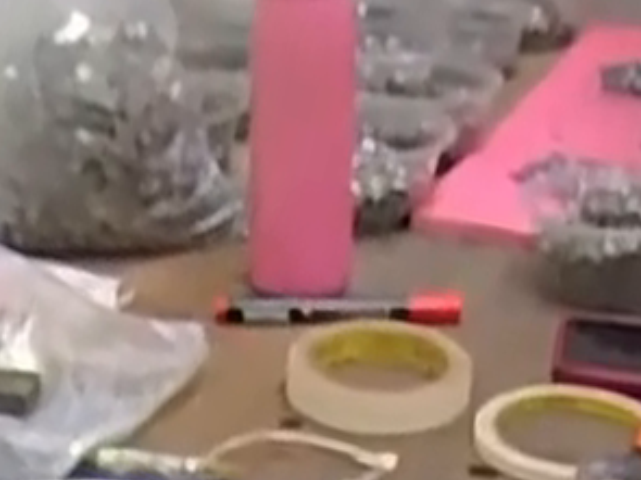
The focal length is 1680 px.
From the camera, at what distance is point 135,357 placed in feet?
2.852

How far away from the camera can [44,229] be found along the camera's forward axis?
1.058 meters

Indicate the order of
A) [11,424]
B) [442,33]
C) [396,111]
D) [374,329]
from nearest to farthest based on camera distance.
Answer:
[11,424] → [374,329] → [396,111] → [442,33]

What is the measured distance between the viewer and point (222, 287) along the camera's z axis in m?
1.037

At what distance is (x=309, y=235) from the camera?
4.117 ft

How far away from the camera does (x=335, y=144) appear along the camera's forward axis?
1.154 m

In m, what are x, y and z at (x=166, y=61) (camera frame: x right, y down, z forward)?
(-0.100, -0.115, 1.086)

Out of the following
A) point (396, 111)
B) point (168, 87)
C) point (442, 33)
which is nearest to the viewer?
point (168, 87)

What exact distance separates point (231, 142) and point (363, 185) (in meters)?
0.159

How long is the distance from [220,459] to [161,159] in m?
0.300

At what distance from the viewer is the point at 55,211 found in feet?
3.431

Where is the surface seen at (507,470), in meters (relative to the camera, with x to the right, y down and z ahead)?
(0.091, 0.113, 0.822)

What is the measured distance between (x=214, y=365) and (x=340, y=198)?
0.312 m

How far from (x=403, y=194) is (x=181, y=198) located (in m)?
0.157

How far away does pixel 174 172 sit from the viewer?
105.2 cm

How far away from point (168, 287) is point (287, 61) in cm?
16.6

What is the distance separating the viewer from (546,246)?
40.08 inches

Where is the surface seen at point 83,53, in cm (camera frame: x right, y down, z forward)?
(-14.3, -11.3, 101.2)

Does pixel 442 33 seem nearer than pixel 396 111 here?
No

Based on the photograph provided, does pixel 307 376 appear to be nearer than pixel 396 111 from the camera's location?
Yes

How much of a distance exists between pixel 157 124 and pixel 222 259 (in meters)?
0.095

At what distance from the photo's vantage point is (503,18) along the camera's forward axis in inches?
62.97

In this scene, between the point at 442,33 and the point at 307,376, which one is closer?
the point at 307,376
